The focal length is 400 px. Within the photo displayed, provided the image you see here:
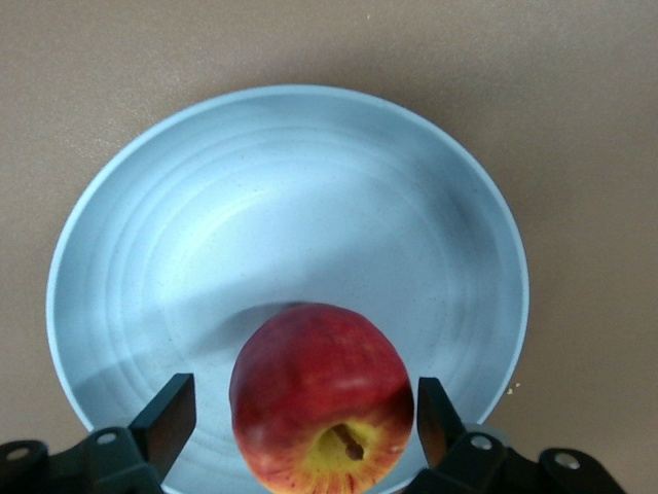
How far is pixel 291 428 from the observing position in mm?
132

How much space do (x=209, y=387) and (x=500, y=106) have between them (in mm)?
188

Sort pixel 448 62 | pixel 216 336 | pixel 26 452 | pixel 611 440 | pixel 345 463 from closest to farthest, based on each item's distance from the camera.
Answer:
pixel 26 452 → pixel 345 463 → pixel 448 62 → pixel 216 336 → pixel 611 440

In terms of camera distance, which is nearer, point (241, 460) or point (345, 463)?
point (345, 463)

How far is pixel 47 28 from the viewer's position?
0.147m

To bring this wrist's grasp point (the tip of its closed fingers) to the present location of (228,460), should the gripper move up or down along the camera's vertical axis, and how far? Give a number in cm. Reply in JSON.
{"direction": "down", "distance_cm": 4.3}

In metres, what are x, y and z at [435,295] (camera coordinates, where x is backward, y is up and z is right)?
(-0.189, -0.021, 0.049)

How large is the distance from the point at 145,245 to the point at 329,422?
0.335 ft

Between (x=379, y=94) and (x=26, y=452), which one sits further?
(x=379, y=94)

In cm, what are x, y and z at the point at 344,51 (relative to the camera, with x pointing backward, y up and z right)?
(-16.1, 8.1, 0.5)

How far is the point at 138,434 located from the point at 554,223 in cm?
19.6

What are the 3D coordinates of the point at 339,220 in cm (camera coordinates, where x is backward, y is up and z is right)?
(-17.5, 1.3, 0.3)

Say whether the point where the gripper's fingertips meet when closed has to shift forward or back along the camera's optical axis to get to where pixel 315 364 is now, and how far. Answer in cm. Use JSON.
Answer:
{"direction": "back", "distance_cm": 2.7}

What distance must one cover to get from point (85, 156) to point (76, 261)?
0.044m

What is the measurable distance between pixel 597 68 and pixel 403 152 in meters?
0.099

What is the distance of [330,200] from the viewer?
171mm

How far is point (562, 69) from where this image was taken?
0.567ft

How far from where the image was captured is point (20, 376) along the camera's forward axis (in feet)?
0.617

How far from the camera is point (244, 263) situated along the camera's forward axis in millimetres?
177

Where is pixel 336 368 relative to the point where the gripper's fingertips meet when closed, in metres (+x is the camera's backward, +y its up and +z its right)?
(0.027, 0.022, 0.012)

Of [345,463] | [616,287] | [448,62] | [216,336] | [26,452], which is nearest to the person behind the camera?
[26,452]

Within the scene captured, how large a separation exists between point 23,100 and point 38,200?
1.54 inches

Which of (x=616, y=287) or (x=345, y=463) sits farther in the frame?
(x=616, y=287)

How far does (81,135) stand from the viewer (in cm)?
15.9

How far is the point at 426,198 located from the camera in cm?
17.2

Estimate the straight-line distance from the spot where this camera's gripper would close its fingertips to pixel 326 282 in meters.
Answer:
0.052

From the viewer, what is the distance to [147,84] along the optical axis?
0.157 m
